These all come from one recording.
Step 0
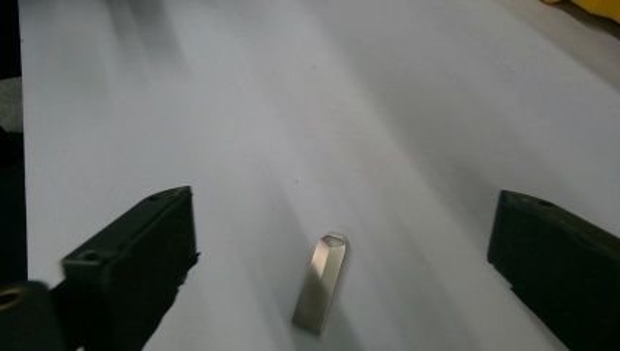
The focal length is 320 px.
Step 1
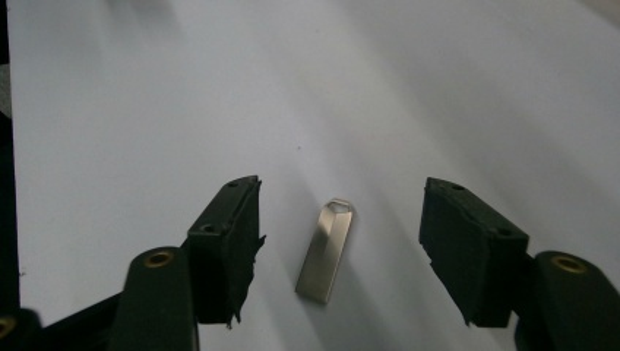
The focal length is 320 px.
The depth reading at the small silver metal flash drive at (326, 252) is 11.8 centimetres.
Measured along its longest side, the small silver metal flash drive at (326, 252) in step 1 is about 3.9 centimetres.
